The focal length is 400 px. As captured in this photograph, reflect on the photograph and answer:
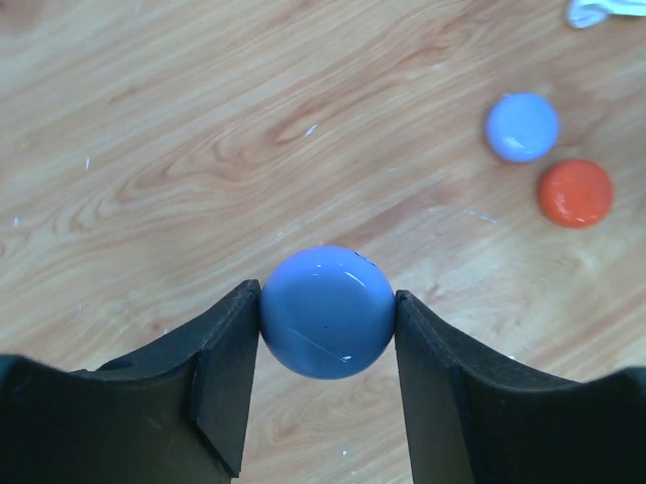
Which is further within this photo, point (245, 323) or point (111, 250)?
point (111, 250)

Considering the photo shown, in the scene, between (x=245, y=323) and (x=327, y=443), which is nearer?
(x=245, y=323)

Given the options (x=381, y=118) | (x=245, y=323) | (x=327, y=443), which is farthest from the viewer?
(x=381, y=118)

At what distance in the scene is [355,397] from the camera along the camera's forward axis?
274mm

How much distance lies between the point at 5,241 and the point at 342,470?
28.8 centimetres

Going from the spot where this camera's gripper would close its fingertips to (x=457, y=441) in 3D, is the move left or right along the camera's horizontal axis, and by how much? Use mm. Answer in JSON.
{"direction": "right", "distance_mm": 25}

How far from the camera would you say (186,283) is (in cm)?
27.9

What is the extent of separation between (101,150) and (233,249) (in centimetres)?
12.2

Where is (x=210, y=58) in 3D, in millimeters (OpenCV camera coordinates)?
(-89, -140, 294)

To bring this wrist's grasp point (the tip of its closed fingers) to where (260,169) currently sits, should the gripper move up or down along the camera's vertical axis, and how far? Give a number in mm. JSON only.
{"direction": "up", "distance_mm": 74}

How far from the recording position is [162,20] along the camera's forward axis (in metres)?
0.30

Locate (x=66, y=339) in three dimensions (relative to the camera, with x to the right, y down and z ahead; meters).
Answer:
(-0.185, 0.066, 0.274)

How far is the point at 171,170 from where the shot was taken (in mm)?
286

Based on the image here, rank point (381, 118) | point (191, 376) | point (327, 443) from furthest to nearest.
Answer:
point (381, 118) → point (327, 443) → point (191, 376)

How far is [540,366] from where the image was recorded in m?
0.28

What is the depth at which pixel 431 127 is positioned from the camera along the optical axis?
0.29 meters

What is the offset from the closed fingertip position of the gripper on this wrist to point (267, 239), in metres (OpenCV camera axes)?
(-0.043, -0.023, 0.133)

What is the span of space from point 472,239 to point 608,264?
102 mm

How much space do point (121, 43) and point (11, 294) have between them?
20.0cm

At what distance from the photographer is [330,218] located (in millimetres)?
285

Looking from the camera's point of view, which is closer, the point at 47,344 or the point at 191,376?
the point at 191,376

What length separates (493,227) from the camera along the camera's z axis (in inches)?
11.29

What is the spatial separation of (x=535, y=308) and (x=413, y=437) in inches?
8.36

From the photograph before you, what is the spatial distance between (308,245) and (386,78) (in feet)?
0.46

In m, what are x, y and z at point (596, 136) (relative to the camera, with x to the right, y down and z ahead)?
(0.202, -0.082, 0.294)

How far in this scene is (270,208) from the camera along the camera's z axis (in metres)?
0.28

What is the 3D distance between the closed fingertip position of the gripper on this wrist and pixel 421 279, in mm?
149
